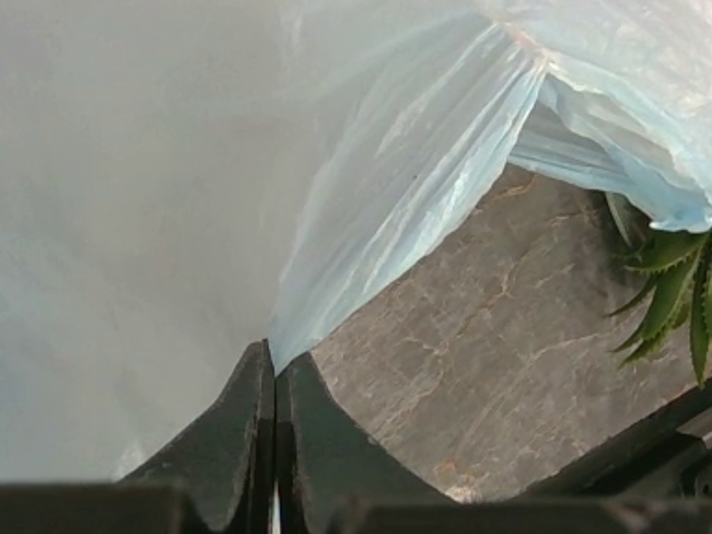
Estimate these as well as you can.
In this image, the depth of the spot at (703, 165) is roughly seventeen centimetres.
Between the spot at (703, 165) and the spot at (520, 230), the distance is twenty-three centimetres.
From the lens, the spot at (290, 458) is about nine centimetres away.
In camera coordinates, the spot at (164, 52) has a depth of twenty-eight centimetres.
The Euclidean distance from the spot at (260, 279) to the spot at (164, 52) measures ten centimetres.
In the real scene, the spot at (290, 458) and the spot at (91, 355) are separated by twenty-one centimetres, point to point.
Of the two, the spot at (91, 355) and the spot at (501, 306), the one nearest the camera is the spot at (91, 355).
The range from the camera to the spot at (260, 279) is twenty-nine centimetres.
